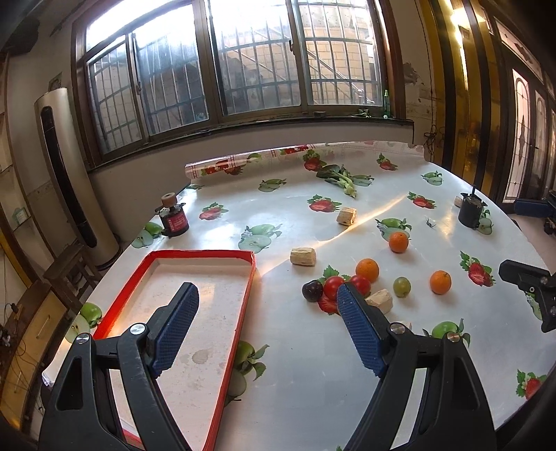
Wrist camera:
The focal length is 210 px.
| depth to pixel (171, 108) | 57.0 inches |
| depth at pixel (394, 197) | 18.5 inches |
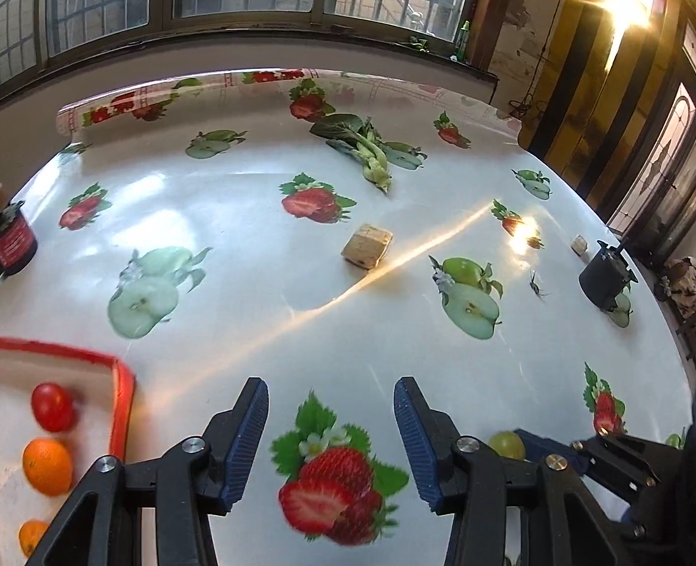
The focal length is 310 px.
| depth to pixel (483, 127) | 21.9 inches |
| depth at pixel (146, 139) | 14.5 inches |
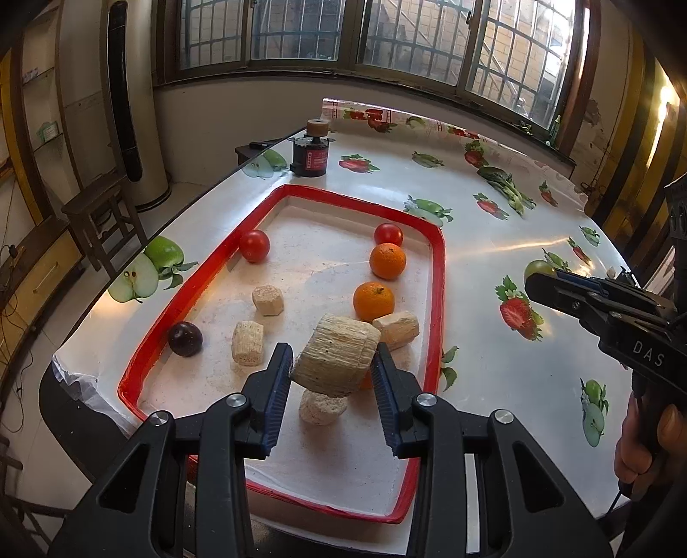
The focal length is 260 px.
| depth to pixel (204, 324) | 8.2 inches |
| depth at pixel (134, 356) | 5.8 inches |
